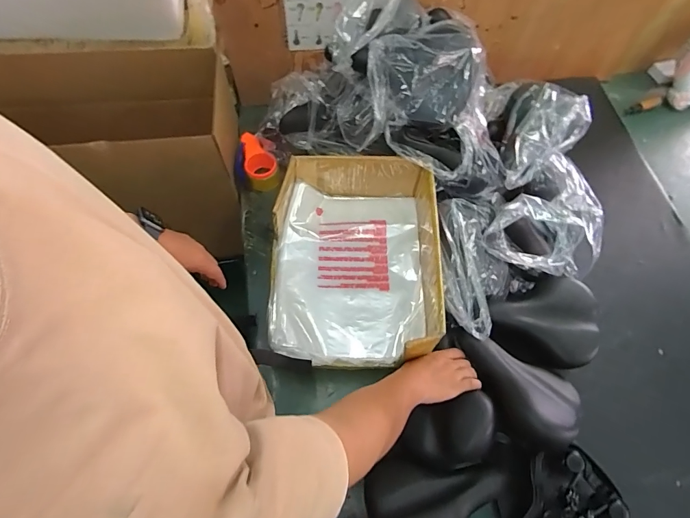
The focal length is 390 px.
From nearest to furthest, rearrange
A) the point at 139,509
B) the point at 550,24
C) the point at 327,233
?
the point at 139,509 < the point at 327,233 < the point at 550,24

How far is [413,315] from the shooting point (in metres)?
0.802

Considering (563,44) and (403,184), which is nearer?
(403,184)

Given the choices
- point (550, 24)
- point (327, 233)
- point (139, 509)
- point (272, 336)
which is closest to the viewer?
point (139, 509)

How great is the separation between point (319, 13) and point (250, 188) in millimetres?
465

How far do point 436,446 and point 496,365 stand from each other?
18.3cm

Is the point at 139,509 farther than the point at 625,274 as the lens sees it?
No

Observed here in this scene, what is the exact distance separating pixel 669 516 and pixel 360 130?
953 millimetres

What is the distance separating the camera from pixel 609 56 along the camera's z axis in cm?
114.2

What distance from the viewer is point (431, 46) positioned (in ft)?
2.345

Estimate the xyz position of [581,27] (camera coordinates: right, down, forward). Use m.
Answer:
(0.660, -0.644, 1.061)

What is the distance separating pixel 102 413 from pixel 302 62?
3.541ft

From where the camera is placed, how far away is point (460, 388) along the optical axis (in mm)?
671

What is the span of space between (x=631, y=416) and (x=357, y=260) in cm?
66.3

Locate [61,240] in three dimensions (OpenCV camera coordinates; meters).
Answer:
(-0.146, -0.010, 0.205)

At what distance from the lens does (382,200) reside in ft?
3.046

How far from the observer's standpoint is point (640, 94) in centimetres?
120.4

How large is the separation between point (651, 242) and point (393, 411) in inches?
35.28

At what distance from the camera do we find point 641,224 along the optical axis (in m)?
0.968

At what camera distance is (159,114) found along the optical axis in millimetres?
1122

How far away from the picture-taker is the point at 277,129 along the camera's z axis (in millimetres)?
1021

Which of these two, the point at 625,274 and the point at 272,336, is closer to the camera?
the point at 272,336

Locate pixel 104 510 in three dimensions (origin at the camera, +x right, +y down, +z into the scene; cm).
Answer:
(-10.4, 10.9, 17.0)
